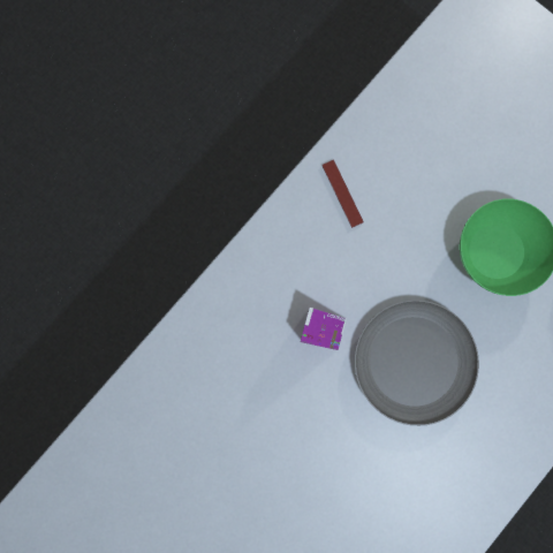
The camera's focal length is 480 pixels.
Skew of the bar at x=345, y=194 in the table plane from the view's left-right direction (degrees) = 65
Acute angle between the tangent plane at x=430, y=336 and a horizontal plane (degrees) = 0
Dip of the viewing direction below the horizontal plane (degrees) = 84
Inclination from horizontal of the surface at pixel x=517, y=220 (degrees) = 50
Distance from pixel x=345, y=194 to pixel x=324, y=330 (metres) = 0.219
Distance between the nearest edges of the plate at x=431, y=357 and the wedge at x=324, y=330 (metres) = 0.029
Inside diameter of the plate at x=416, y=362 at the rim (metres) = 0.184
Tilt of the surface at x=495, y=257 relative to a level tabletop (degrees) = 0
